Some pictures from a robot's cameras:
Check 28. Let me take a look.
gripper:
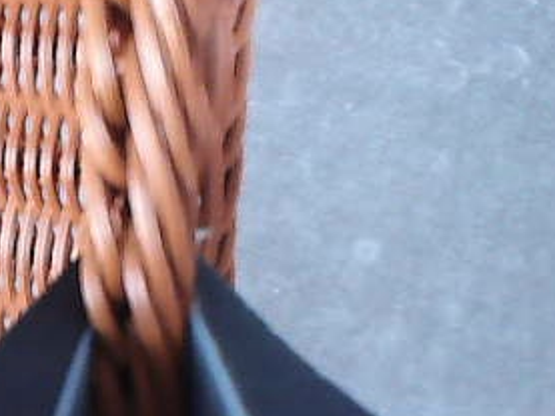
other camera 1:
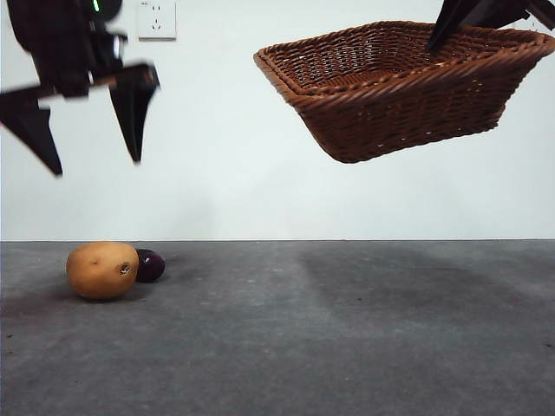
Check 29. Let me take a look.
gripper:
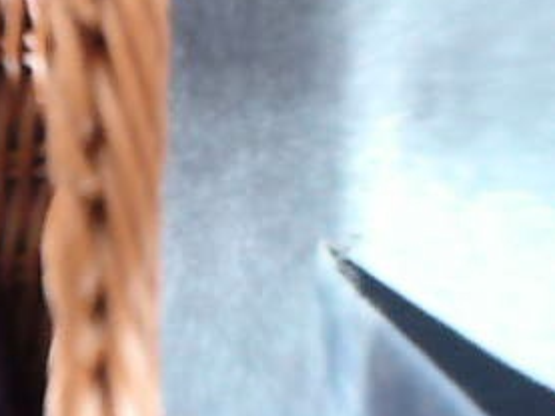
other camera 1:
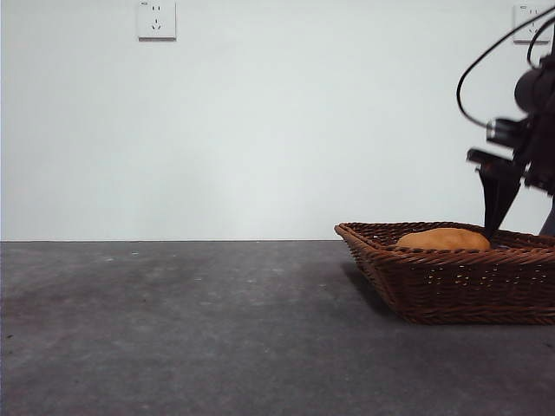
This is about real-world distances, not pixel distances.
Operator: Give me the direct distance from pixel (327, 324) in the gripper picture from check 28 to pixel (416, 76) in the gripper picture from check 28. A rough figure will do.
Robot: Around 11 cm
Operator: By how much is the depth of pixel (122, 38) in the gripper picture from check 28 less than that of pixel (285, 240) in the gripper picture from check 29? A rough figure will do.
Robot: 7 cm
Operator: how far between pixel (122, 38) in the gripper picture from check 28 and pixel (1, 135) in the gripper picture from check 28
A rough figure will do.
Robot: Around 10 cm
